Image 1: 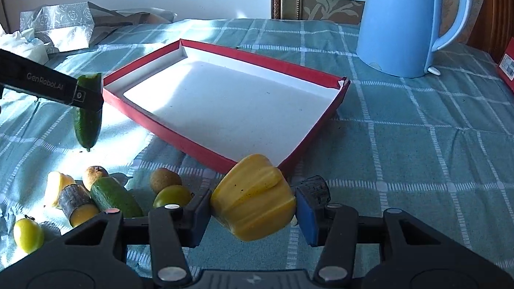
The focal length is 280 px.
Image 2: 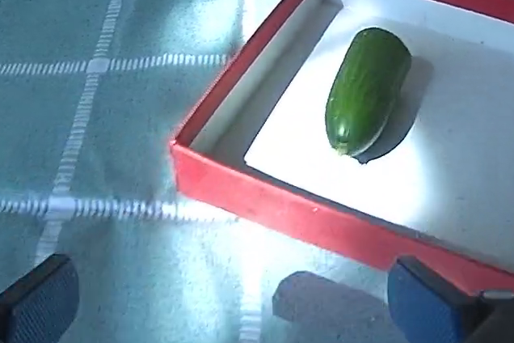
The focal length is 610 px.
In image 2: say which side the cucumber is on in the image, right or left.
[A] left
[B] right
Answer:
B
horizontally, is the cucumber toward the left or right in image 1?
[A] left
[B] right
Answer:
A
